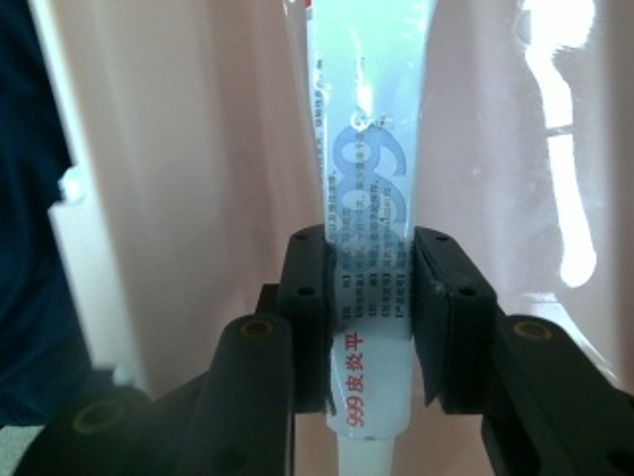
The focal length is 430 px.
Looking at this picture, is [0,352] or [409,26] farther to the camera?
[0,352]

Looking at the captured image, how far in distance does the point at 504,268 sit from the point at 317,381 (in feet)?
0.442

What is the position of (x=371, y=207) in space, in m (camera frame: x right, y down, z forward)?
(0.011, -0.006, 0.090)

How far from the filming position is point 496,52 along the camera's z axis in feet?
0.559

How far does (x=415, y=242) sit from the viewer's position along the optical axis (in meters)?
0.096

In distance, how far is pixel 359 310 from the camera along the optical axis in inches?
3.72

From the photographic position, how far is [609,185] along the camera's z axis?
0.551 ft

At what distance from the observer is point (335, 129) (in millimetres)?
87

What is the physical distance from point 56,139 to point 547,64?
0.868ft

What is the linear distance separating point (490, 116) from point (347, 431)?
0.447ft

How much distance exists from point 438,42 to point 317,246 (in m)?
0.127

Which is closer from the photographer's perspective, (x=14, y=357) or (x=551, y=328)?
(x=551, y=328)

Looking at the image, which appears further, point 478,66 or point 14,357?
point 14,357

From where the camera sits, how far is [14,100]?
0.848ft

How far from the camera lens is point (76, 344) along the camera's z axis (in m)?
0.288

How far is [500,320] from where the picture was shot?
73 millimetres

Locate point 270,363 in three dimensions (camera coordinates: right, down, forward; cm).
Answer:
(-0.7, 1.9, 6.4)

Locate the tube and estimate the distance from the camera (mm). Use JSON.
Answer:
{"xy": [367, 199], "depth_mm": 90}
